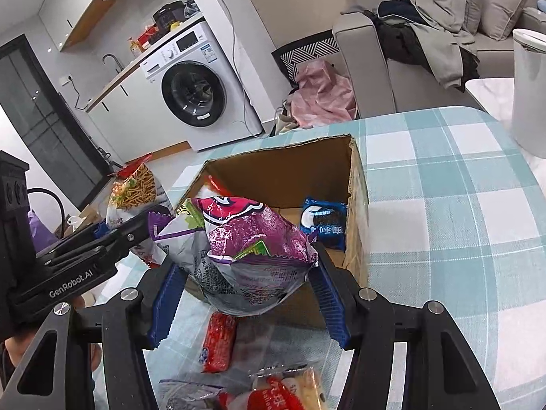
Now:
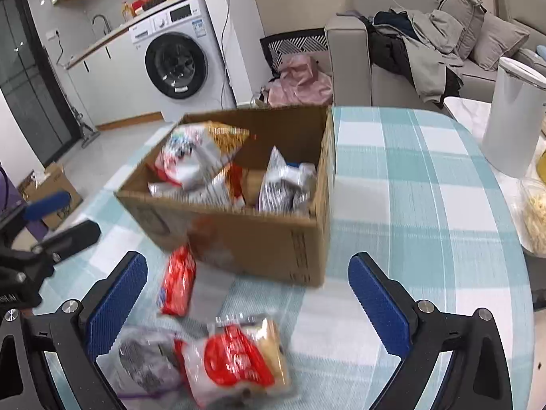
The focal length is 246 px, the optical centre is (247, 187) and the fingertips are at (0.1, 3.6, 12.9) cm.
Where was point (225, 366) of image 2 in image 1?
out of view
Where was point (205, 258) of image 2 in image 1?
[245, 311]
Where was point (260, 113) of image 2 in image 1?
[284, 151]
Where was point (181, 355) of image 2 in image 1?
[225, 407]
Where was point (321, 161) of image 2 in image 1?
[350, 200]
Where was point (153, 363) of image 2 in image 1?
out of view
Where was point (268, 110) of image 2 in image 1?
[291, 148]
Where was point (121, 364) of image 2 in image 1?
out of view
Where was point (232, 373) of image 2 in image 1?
out of view
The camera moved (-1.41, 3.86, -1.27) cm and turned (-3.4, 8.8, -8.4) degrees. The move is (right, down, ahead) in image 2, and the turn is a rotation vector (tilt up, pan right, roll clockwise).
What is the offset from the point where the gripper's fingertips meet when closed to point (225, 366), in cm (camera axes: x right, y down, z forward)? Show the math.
In image 1: out of view, so can't triangulate
Depth ≈ 15.1 cm
Right of the camera ≈ -1.7 cm
Down from the camera ≈ 13.6 cm
From the fingertips = (right, down, depth) - fingertips = (-1.7, 13.6, 15.1) - (0.1, 3.6, 12.9) = (-1.8, 10.0, 2.2) cm
If I closed now, would that point be between the fingertips? no
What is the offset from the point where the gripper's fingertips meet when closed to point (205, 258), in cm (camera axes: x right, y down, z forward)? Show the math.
In image 1: (245, 311)
Lens distortion: too large to triangulate
Depth ≈ 26.7 cm
Right of the camera ≈ -4.8 cm
Down from the camera ≈ 8.0 cm
From the fingertips = (right, down, depth) - fingertips = (-4.8, 8.0, 26.7) - (0.1, 3.6, 12.9) = (-4.9, 4.4, 13.8) cm
If I closed now, would that point be between the fingertips? no
